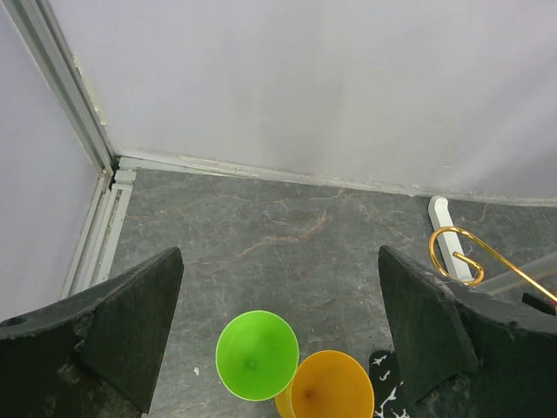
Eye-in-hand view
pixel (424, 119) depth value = 50.1 cm.
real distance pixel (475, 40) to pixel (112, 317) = 46.2 cm.
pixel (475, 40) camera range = 39.1 cm.
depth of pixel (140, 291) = 10.5 cm.
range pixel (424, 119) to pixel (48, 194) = 55.0 cm.
